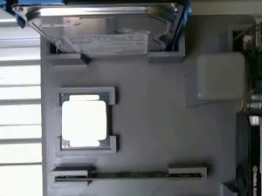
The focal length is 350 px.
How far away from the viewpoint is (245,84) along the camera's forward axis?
20.3 cm

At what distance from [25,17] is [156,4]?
0.081 meters

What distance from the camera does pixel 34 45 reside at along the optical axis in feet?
1.175

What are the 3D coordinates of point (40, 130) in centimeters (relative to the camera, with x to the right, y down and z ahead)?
(-9.1, 3.3, 35.2)

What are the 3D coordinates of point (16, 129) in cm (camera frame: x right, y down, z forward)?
(-11.6, 3.2, 35.5)

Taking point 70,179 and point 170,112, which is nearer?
point 70,179

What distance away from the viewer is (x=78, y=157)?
0.340m

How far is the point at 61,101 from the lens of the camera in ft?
1.106

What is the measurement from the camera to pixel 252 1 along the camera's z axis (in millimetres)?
353

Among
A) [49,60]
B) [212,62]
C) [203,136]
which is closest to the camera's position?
[212,62]

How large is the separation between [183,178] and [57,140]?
126 mm

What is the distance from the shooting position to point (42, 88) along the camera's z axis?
348 millimetres

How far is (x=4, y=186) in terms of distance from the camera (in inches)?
13.87

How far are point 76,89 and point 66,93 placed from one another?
0.010 m

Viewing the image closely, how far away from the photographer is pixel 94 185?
0.339 metres

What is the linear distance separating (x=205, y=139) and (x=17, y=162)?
0.629 feet

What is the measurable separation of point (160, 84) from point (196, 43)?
55mm

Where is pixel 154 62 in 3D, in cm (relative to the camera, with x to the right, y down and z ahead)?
(2.3, -3.5, 33.8)

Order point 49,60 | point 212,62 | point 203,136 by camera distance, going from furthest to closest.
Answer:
point 203,136 → point 49,60 → point 212,62

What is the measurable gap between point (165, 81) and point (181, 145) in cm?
6.5

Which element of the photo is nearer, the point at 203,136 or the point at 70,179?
the point at 70,179

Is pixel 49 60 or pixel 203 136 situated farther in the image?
pixel 203 136

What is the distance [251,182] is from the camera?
0.264 meters
